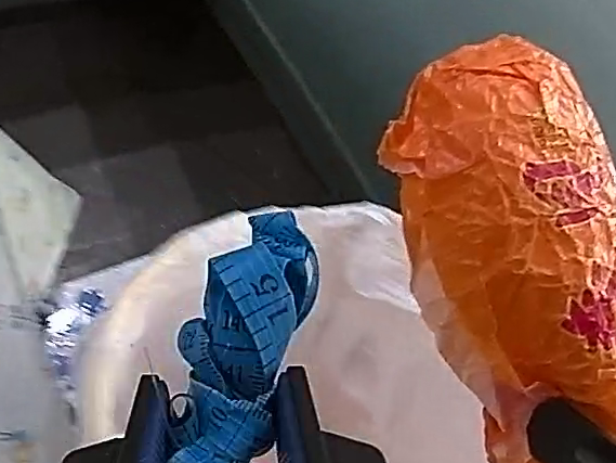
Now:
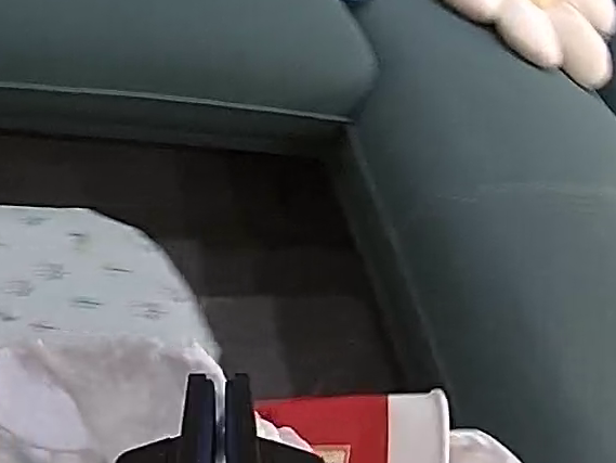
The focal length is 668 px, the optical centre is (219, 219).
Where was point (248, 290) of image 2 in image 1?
[145, 143]
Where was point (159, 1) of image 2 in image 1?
out of view
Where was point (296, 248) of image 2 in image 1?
[194, 90]
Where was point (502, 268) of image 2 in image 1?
[399, 36]
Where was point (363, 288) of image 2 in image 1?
[278, 117]
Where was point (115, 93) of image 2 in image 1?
out of view
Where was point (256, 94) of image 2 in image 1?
out of view
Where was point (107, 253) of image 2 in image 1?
out of view
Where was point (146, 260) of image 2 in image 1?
out of view
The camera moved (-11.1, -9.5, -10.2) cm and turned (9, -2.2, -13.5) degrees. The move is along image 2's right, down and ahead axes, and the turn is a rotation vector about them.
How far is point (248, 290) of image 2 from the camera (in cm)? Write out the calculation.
Match in image 1: (145, 143)
Lens distortion: small
Without the rotation = (145, 143) rotated by (-9, 2.2, 13.5) degrees = (178, 235)
Parallax in x = 178 - 248 = -70 px
Pixels from centre = 178 - 219 = -41 px
Depth = (focal length × move right - pixels from centre × move ahead) / parallax = (668 × (-11.1) - (-41) × (-10.2)) / (-70) = (-7414.8 - 418.2) / (-70) = -7833 / (-70) = 111.9 cm
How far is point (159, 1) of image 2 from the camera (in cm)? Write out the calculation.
Match in image 1: out of view, so can't triangulate
Depth by eye ≈ 88.6 cm
